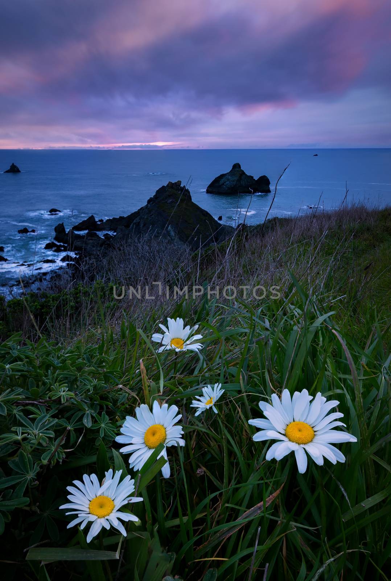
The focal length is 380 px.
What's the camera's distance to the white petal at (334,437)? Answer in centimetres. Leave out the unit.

24.4

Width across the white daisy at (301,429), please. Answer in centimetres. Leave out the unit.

7.1

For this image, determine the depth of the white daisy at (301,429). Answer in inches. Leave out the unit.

9.9

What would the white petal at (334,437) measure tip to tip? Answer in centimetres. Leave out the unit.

2.6

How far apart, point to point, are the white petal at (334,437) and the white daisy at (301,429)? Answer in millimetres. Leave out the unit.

20

